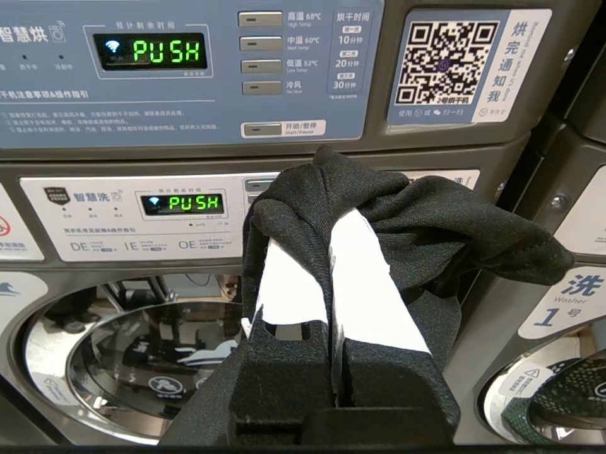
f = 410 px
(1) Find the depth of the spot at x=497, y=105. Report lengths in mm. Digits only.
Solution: 325
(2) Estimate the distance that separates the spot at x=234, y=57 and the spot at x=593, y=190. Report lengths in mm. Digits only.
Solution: 341
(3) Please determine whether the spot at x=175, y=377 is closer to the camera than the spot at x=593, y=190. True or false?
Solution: False
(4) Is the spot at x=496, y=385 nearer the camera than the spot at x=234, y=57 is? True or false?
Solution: False
